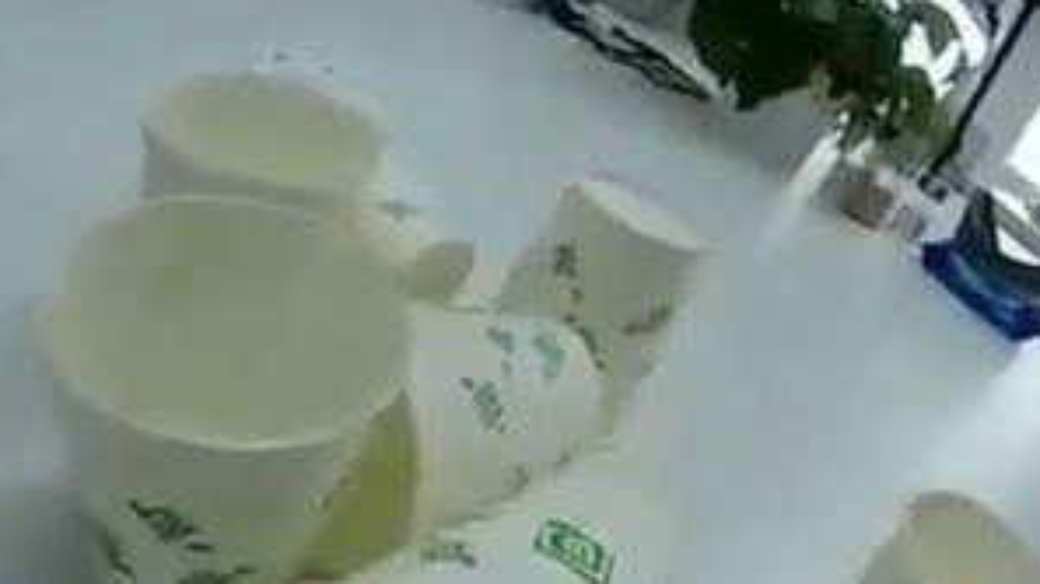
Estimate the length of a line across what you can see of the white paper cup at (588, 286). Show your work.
Real size ≈ 5.5 cm
Edges: (531, 248), (665, 337)
Size in pixels = √((665 - 531)² + (337 - 248)²) = 161 px
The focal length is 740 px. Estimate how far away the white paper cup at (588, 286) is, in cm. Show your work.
Depth = focal length × real size / size in pixels = 740 × 5.5 / 161 = 25.3 cm
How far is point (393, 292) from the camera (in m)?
0.148
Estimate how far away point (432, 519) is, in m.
0.157
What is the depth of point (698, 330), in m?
0.404
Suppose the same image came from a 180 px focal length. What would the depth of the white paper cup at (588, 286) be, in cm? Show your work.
Depth = focal length × real size / size in pixels = 180 × 5.5 / 161 = 6.1 cm
